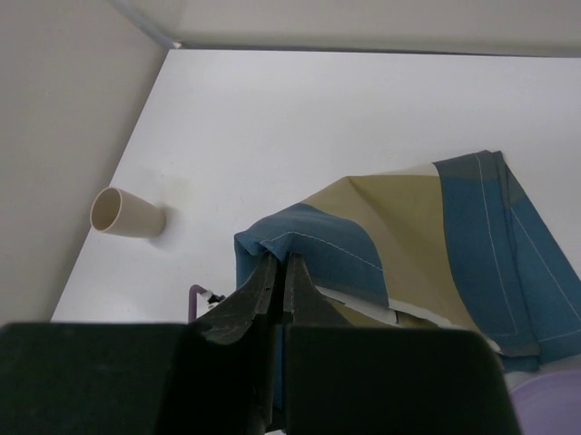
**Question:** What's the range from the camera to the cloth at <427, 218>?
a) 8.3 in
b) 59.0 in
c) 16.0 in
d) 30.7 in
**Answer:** c

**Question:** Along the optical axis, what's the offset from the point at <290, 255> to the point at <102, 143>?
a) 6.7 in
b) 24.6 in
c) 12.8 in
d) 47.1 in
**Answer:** b

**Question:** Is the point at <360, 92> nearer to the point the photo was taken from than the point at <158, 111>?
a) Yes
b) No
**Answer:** a

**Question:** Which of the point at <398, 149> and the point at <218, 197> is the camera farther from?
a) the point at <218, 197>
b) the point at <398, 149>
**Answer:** a

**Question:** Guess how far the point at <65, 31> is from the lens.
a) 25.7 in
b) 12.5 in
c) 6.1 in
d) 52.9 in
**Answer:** a

